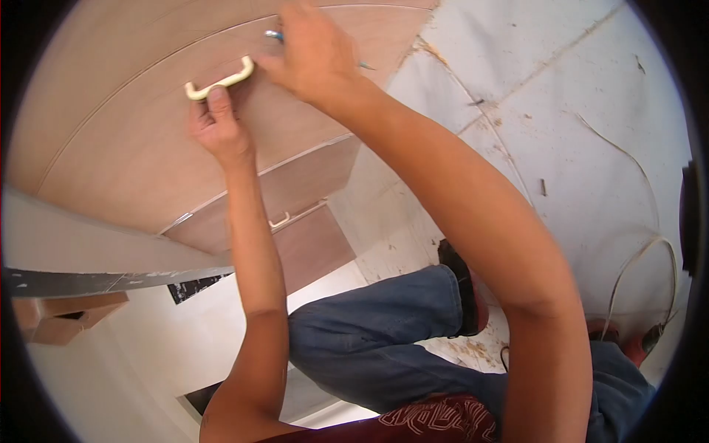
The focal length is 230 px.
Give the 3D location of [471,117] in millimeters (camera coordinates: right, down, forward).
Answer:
(202, -173, 315)

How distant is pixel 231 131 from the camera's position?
0.717ft

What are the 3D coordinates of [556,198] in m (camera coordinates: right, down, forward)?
(0.309, -0.034, 0.236)

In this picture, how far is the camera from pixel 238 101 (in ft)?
0.823

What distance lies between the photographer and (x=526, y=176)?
27.3 cm

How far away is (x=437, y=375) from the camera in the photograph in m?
0.333

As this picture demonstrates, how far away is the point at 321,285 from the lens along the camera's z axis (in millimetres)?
1448

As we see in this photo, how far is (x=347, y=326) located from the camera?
35.9 cm

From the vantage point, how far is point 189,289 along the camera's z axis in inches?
53.48

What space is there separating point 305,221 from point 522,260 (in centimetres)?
133.7

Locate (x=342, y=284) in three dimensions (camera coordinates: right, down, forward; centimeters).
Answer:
(-6.1, 42.7, 149.8)

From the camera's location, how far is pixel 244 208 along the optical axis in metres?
0.291

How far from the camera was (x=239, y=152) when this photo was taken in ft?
0.800
